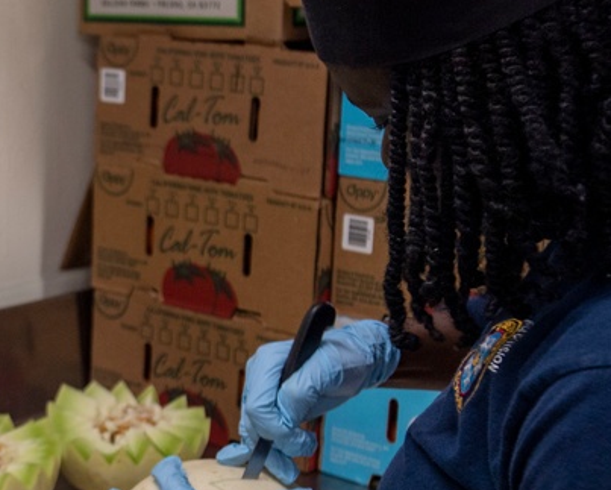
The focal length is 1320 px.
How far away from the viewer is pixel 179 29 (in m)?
2.16

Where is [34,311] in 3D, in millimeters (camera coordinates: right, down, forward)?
(-462, 113, 2218)

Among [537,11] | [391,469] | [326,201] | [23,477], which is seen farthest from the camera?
[326,201]

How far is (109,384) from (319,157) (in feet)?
1.97

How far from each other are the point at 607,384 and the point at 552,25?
239mm

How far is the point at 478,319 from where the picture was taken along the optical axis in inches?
59.2

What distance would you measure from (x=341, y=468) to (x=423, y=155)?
3.76 feet

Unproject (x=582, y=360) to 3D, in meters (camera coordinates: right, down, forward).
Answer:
(0.18, 0.08, 0.88)

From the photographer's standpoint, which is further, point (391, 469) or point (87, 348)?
point (87, 348)

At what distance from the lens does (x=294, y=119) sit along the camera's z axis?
6.57ft

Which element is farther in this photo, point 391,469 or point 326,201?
point 326,201

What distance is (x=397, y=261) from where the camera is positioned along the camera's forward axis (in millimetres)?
1024

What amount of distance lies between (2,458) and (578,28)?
1024mm

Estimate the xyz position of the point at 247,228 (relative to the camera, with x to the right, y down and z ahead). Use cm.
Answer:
(-9, -3, 207)

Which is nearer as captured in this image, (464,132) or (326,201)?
(464,132)

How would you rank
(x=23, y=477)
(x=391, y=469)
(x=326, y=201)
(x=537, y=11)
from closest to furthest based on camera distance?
(x=537, y=11) → (x=391, y=469) → (x=23, y=477) → (x=326, y=201)

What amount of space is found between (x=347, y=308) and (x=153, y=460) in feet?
1.32

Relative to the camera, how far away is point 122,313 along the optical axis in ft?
7.38

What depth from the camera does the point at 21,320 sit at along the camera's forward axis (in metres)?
2.19

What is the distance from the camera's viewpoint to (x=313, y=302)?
203 cm

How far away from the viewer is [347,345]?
156cm

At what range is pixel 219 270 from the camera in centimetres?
211

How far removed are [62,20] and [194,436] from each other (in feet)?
2.95
